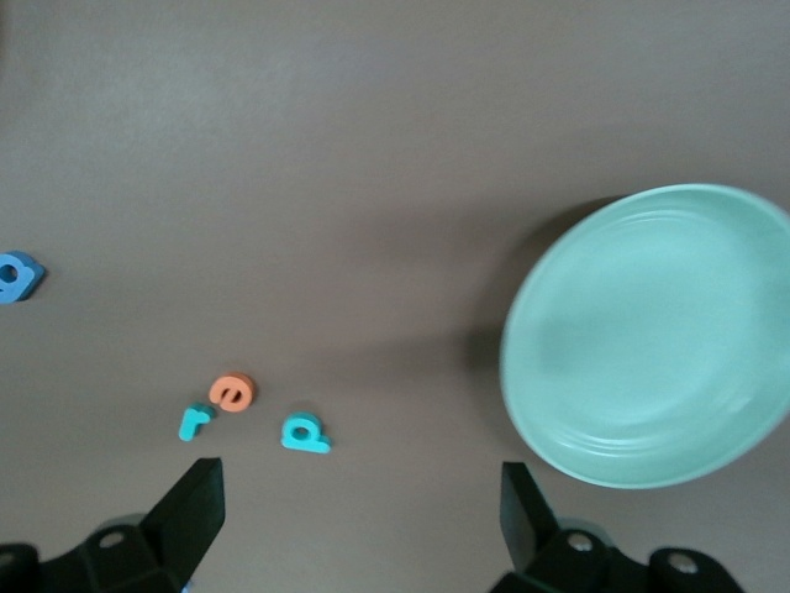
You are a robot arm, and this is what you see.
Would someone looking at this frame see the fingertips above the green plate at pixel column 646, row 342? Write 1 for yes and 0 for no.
0.
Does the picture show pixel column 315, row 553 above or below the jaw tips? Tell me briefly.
Pixel column 315, row 553 appears below the jaw tips in the picture.
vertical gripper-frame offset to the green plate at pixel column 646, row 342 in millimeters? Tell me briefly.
Just 14 millimetres up.
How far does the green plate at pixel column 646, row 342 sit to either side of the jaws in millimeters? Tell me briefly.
For the green plate at pixel column 646, row 342: 173 millimetres right.
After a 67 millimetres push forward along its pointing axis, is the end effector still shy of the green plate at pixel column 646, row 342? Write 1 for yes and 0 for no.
1
